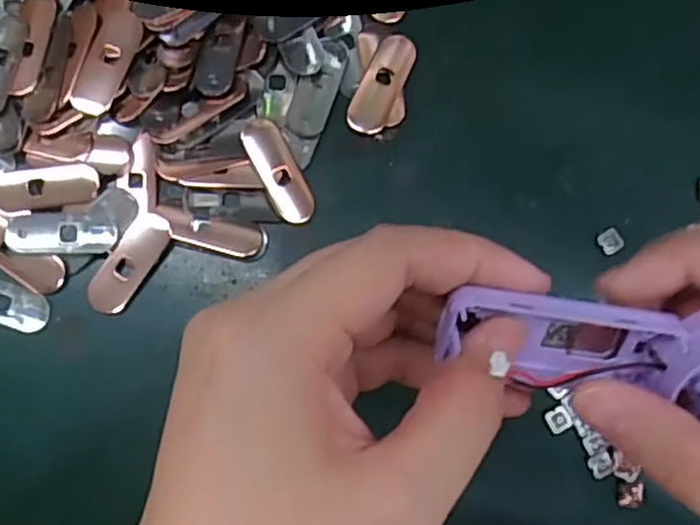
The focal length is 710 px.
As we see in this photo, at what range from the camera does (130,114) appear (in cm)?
32.0

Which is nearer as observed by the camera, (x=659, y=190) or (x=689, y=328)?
(x=689, y=328)

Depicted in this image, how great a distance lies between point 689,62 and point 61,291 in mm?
318

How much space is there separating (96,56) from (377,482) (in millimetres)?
251

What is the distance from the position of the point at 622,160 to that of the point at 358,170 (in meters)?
0.13

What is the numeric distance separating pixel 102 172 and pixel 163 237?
4.1 cm

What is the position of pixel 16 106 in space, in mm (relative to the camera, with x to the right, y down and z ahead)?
(-154, -72, 320)

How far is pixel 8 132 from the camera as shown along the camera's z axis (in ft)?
1.05

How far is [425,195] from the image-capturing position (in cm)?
33.4

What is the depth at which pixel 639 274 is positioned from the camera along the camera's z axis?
0.580 feet

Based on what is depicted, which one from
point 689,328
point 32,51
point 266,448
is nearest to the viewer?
point 266,448

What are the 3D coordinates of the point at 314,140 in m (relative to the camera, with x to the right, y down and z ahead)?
(-0.017, -0.058, 0.334)

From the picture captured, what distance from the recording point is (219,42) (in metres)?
0.33

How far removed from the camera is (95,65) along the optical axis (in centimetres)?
31.7

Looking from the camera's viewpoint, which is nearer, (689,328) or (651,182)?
(689,328)

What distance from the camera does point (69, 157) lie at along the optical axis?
32.1cm

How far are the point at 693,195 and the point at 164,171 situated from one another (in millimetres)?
246

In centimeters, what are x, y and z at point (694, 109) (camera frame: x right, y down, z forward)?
(16.6, -7.4, 35.0)

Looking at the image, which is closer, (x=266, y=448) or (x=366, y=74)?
(x=266, y=448)

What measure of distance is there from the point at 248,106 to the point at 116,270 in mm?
97

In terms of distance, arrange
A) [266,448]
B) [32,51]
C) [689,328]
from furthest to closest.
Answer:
1. [32,51]
2. [689,328]
3. [266,448]

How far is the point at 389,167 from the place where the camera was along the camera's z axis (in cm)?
33.6

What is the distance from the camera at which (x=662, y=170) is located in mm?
342
